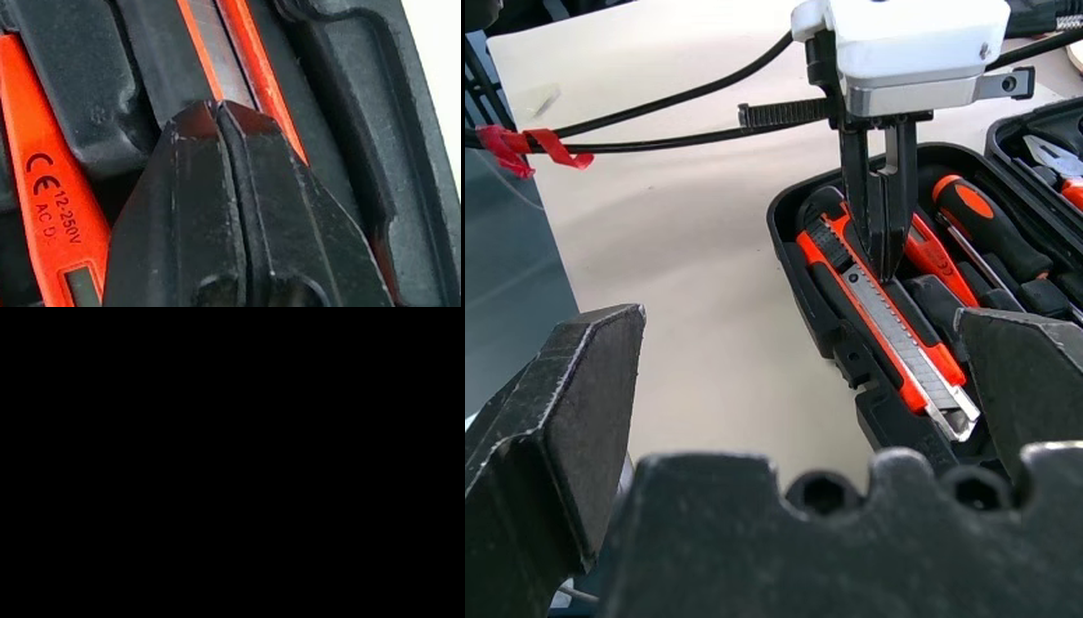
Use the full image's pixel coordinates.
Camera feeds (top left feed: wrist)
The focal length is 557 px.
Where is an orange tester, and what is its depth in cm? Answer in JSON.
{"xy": [48, 201], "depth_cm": 10.9}
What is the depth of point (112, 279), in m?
0.060
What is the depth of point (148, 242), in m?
0.063
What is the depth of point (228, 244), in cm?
6.2
